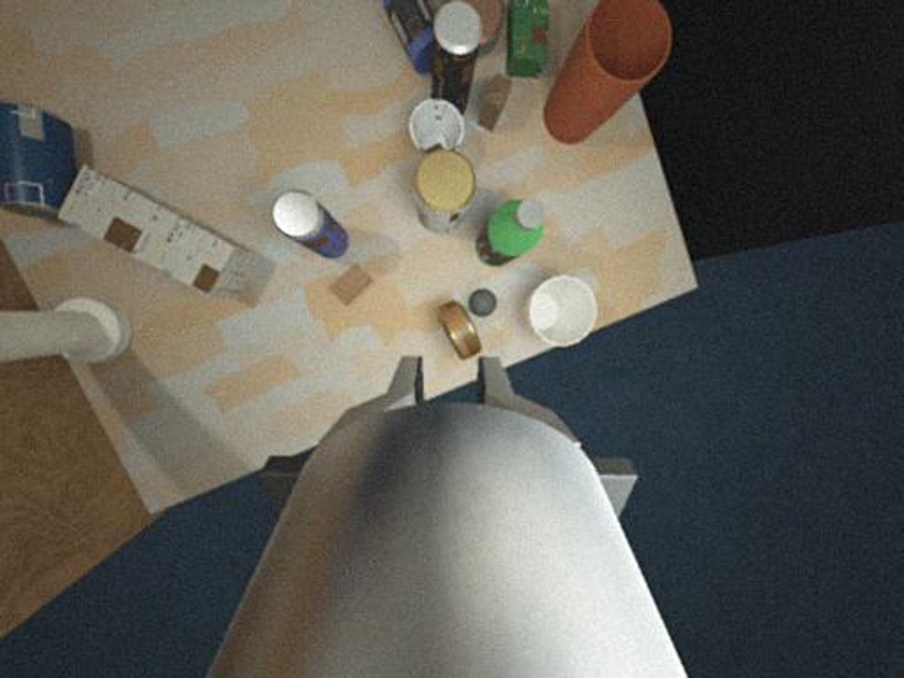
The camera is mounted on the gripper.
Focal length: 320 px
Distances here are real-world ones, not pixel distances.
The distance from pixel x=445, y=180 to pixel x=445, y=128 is 14.3cm.
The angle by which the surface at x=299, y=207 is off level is 0 degrees.
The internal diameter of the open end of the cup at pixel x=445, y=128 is 6.6cm.
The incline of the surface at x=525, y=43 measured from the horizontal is 0 degrees.
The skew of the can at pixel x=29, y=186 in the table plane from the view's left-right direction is 90 degrees.
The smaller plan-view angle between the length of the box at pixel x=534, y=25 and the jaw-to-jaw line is 90 degrees.
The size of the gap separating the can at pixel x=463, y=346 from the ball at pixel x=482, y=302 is 1.4cm.
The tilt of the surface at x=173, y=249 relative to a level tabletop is 0 degrees.
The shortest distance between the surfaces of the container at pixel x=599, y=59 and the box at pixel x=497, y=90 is 5.8cm.
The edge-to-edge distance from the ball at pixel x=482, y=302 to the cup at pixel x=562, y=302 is 4.1cm.
